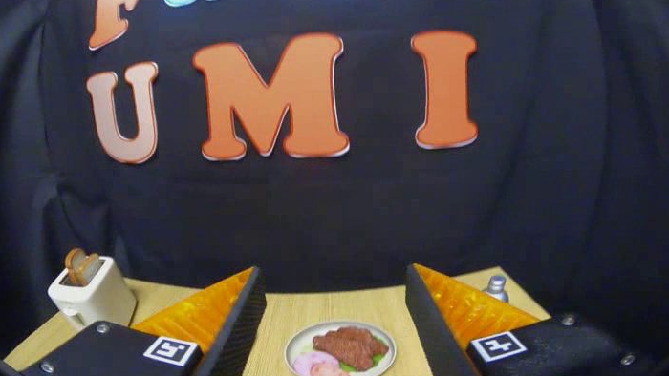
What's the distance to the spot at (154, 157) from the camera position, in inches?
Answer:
Close to 30.5 in.
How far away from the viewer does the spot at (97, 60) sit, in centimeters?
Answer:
About 68.0 cm from the camera.
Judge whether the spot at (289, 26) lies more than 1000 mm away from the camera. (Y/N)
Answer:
N
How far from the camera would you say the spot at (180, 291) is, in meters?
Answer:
Estimated at 0.765 m.
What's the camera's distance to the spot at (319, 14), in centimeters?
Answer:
Roughly 59.7 cm.
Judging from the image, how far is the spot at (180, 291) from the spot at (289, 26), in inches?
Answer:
That's roughly 33.3 in.
